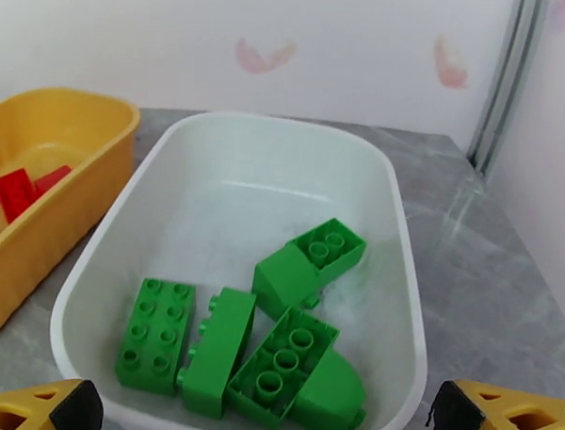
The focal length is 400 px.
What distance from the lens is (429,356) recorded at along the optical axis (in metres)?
0.230

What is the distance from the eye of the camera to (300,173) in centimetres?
32.2

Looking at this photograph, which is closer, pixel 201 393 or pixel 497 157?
pixel 201 393

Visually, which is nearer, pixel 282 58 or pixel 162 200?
pixel 162 200

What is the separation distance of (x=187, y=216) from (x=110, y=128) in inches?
4.32

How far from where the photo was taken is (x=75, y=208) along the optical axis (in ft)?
0.762

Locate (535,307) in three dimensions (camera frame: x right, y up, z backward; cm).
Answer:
(21.2, -7.7, -27.2)

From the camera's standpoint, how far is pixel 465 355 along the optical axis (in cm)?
23.3

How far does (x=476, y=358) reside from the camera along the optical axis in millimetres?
231

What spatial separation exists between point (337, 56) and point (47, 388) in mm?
420

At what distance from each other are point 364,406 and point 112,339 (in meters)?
0.136

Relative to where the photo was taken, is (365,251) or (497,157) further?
(497,157)

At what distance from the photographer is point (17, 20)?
0.342 meters

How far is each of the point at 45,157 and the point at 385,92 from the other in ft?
1.247

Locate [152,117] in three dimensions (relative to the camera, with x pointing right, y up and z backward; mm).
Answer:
(-146, 110, -421)

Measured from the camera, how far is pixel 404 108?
46.2 cm

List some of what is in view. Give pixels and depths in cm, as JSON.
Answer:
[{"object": "white tray", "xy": [401, 233], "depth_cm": 21.7}, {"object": "yellow tray", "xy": [48, 111], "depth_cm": 32.0}]

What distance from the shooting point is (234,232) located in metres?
0.290
